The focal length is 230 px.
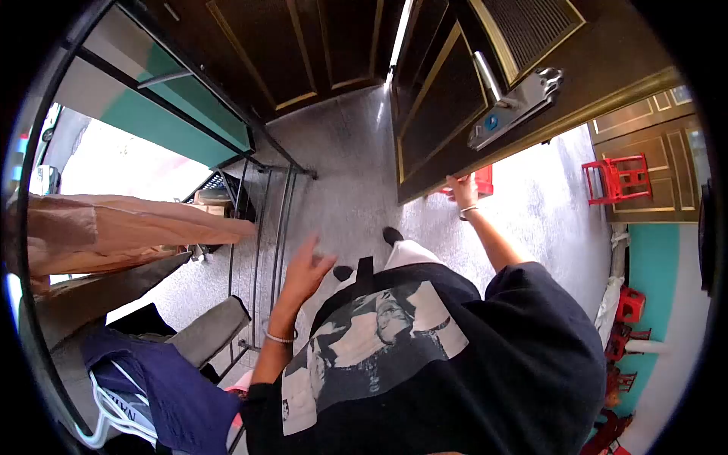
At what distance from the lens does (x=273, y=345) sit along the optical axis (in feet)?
1.101

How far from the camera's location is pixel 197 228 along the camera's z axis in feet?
1.498

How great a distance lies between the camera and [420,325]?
21.7cm

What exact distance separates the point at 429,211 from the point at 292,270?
1.153m

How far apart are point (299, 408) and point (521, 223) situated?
5.774 feet

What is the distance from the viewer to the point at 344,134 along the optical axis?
131.2 cm

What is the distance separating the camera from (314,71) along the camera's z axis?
1019mm

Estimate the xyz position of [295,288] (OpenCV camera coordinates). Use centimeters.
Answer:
(-10.9, 8.2, 35.9)

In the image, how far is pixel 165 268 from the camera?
595mm

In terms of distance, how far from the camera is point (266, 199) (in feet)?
4.257

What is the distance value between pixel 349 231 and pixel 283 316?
1057 mm

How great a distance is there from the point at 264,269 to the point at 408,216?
0.935m

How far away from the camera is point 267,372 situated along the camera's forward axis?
322 mm

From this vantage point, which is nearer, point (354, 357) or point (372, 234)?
point (354, 357)

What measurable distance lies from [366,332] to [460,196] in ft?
1.296

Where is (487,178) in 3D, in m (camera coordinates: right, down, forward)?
(0.626, -0.300, 1.033)

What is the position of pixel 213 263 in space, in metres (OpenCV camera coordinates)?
(-1.013, 0.174, 1.340)

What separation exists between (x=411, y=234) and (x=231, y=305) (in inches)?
41.93

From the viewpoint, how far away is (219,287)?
1.356m
